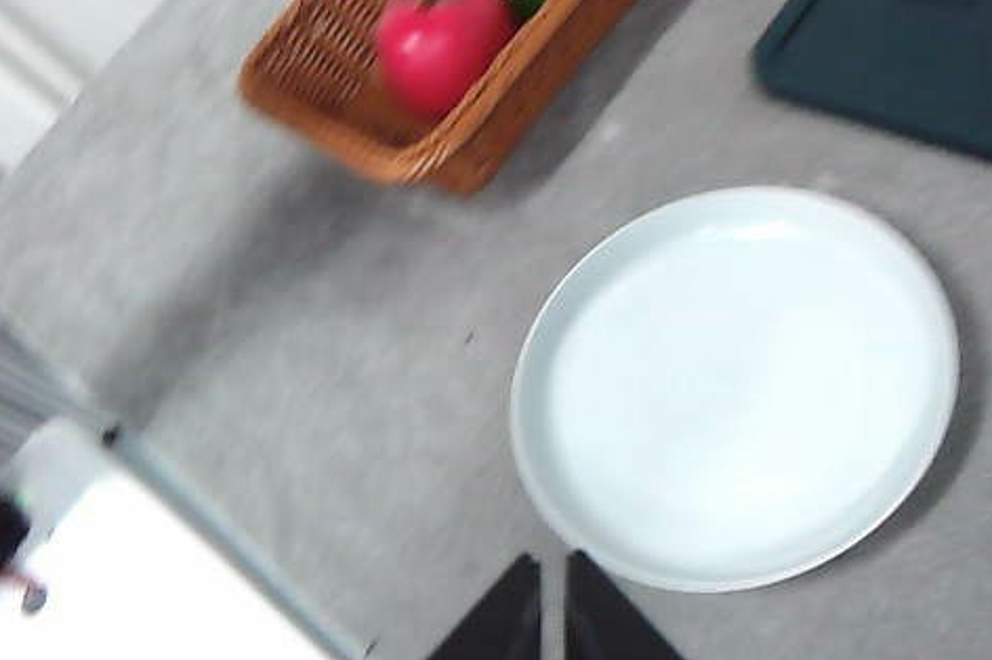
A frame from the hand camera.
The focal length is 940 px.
### Suppose a life-size photo of the tomato at 440,43 is scaled to the real-world size of the white plate at 734,381. Does it get reduced?
No.

### Which half, top or bottom, does the white plate at 734,381 occupy after the frame is given a three-quarter turn clockwise?
Top.

### Which one is the better candidate to be covered up by placing the other over it, the white plate at 734,381 or the tomato at 440,43?
The tomato.

